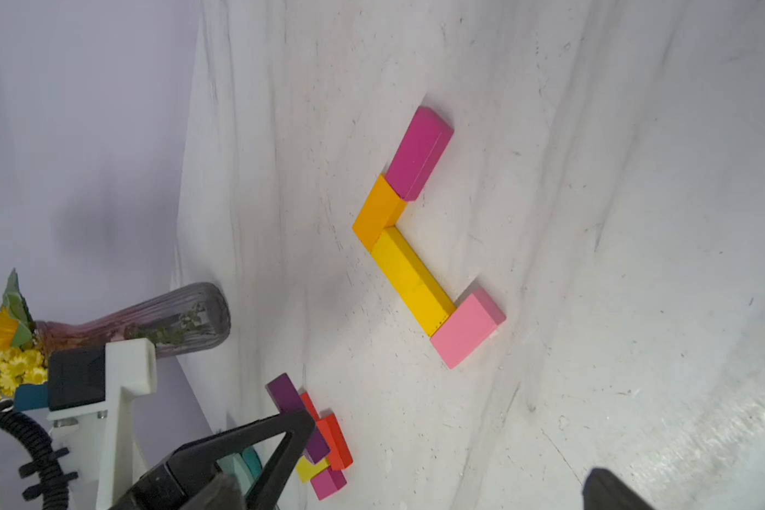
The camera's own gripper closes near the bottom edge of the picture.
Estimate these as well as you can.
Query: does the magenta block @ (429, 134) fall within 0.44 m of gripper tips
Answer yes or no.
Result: Yes.
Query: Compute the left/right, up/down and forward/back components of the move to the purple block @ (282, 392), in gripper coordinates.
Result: 0.089 m to the left, 0.089 m down, 0.132 m forward.
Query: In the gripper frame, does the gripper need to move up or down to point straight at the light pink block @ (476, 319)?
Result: Down.
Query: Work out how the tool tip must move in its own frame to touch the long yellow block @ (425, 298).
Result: 0.011 m to the right, 0.056 m down, 0.199 m forward.
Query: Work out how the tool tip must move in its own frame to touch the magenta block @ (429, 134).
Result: 0.012 m to the right, 0.058 m up, 0.218 m forward.
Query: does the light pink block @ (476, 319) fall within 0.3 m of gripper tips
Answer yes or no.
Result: Yes.
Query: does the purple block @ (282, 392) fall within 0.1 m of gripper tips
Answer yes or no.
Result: No.
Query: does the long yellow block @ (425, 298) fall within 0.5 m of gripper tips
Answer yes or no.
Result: Yes.
